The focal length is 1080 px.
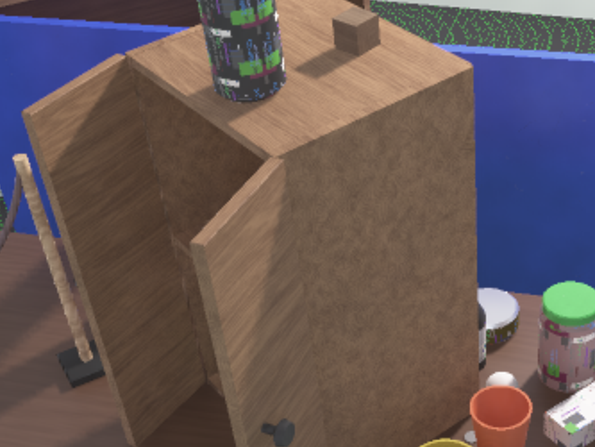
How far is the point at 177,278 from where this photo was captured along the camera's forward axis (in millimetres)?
1337

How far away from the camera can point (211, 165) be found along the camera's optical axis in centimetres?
128.7

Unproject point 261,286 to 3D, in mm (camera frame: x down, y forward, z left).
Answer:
(57, 977, 32)

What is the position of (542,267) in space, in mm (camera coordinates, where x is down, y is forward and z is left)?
(71, 1744, -401)

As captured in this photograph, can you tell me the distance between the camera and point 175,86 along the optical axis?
43.32 inches

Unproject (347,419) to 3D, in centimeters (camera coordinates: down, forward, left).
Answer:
(21.9, 119.6, -5.5)

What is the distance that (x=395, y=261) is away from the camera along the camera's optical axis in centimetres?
112.8

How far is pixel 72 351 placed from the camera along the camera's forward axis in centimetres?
150.9

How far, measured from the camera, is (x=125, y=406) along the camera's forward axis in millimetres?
1323

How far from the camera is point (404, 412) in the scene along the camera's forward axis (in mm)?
1254

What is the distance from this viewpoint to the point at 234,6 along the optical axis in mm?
994

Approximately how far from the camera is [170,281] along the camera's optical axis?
1.328 m
